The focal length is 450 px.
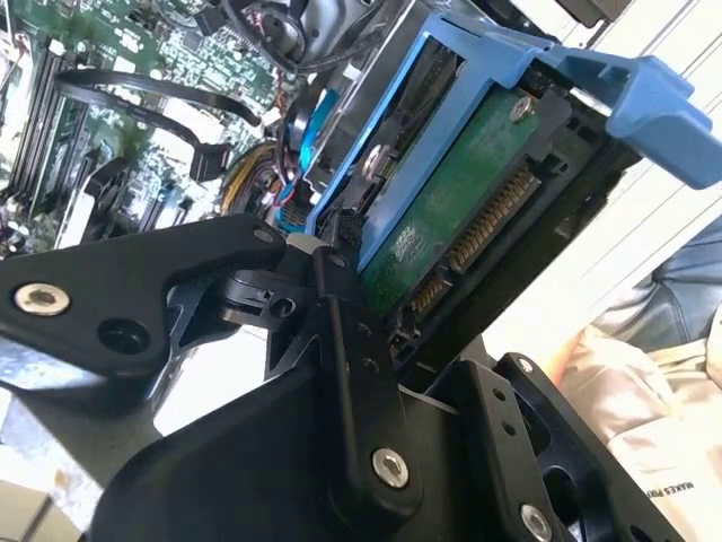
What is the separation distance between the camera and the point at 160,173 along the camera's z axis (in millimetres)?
376

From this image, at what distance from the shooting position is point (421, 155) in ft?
0.42

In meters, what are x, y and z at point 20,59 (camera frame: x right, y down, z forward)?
(-0.251, -0.156, 0.328)

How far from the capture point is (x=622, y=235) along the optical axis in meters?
0.43

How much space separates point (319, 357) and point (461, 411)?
0.03 meters

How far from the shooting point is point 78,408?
6.2 centimetres

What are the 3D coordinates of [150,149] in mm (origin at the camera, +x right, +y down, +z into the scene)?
(-172, -99, 365)

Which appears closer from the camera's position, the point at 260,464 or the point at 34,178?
the point at 260,464

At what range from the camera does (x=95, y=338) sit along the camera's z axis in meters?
0.06

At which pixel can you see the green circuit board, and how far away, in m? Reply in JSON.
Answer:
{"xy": [451, 216], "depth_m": 0.106}

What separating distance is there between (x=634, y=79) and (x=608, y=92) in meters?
0.01

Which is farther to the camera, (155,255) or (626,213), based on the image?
(626,213)

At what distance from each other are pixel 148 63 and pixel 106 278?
0.33m

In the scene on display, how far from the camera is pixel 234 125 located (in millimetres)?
357

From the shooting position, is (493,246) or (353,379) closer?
(353,379)

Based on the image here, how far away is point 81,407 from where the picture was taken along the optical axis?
6.2cm

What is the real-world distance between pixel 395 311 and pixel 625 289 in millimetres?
447

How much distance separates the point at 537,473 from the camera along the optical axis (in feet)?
0.26
